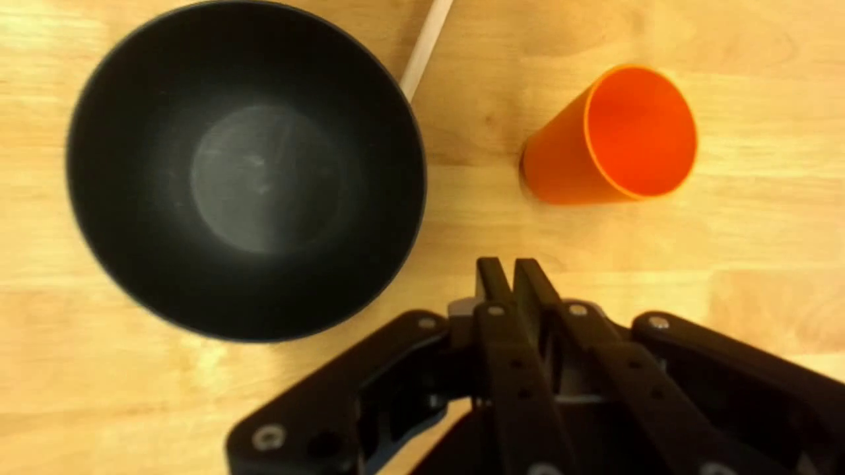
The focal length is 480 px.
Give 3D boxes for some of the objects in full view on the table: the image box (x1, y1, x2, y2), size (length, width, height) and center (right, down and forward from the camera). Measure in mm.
orange cup: [522, 65, 697, 205], [70, 63, 100], [102, -59, 299] mm

